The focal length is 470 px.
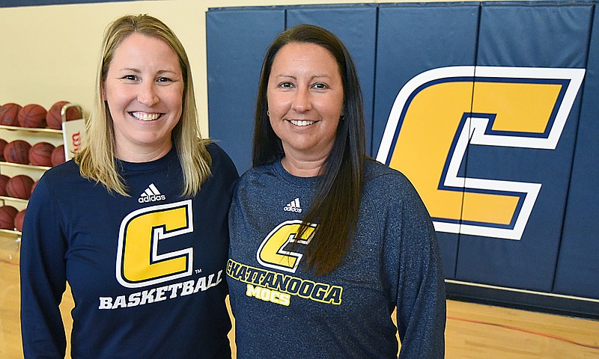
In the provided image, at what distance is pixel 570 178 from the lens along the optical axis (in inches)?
128

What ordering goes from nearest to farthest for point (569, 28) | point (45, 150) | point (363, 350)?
point (363, 350), point (569, 28), point (45, 150)

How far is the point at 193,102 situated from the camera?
1445mm

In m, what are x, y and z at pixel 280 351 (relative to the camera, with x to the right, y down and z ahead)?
(-0.05, 0.43, 1.18)

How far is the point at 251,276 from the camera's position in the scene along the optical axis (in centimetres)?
123

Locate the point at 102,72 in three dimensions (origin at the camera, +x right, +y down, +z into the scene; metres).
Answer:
(-0.54, -0.30, 1.30)

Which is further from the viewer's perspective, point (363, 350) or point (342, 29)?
point (342, 29)

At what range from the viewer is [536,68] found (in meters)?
3.19

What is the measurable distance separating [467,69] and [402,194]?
2440mm

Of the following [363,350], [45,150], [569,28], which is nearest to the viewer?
[363,350]

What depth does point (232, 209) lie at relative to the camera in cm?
140

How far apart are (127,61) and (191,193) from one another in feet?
1.31

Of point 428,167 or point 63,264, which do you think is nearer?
point 63,264

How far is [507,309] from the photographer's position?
3.49 metres

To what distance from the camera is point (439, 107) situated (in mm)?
3404

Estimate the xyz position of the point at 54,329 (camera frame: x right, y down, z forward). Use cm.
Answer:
(-68, 42, 131)

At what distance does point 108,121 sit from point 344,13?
8.30 feet

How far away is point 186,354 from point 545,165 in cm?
287

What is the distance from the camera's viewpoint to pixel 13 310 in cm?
333

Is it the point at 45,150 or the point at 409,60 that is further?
the point at 45,150

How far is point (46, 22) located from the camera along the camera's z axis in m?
4.67

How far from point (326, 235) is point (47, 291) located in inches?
30.5

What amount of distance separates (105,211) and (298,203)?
52 cm
